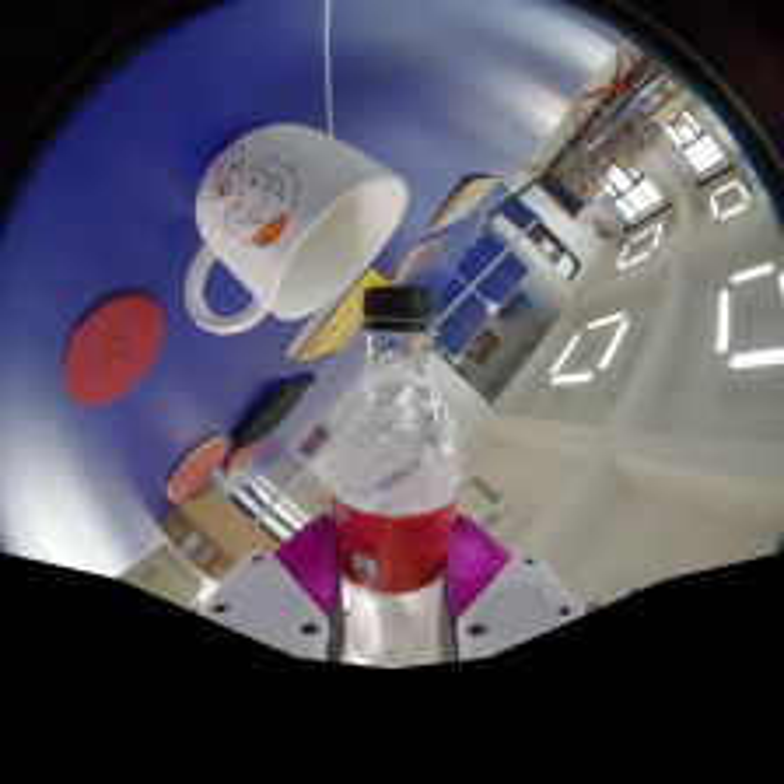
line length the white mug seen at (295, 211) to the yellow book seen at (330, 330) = 0.43 m.
